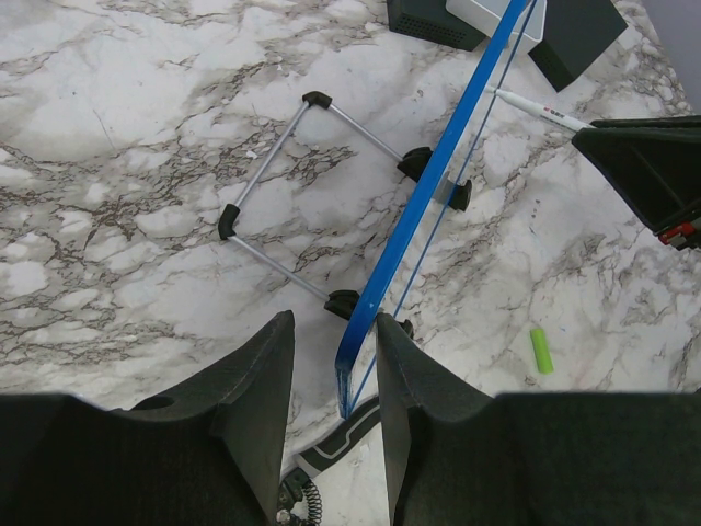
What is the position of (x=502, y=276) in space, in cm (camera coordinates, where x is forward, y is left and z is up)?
(40.9, -14.1, -0.8)

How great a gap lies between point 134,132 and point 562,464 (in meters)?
0.343

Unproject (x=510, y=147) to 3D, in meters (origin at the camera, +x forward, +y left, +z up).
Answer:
(0.450, -0.165, 0.127)

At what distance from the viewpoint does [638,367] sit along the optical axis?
45.7 cm

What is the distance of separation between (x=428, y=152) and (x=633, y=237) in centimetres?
29.0

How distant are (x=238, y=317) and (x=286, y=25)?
257 mm

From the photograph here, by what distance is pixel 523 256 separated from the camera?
42.5cm

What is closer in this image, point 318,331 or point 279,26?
point 318,331

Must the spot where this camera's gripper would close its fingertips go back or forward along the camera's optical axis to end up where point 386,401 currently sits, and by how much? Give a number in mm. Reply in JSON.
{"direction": "back", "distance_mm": 35}

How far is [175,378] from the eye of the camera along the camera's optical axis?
0.929 ft

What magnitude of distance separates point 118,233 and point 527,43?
0.422 metres

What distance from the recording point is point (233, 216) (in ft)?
1.040

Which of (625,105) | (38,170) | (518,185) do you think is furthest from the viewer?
(625,105)

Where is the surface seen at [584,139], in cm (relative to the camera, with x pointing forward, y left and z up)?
(28.8, -15.6, 8.7)

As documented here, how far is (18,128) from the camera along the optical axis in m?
0.277

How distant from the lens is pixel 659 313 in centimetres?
48.9

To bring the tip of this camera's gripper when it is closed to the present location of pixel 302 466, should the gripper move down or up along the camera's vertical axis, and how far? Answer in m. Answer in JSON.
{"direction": "down", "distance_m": 0.119}

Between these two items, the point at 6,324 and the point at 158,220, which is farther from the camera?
the point at 158,220

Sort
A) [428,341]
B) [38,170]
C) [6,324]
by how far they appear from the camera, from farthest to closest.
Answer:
[428,341] > [38,170] > [6,324]

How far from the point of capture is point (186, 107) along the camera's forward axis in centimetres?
32.4

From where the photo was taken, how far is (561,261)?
44.4 cm

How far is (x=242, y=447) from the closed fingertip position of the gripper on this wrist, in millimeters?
70

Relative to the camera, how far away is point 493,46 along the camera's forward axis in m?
0.162

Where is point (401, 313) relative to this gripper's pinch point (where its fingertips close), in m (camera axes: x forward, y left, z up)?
(0.210, -0.046, -0.019)

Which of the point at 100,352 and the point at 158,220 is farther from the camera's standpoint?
the point at 158,220

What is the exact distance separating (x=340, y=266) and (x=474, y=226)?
14.6 centimetres

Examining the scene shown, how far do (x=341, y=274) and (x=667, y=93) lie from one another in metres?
0.571
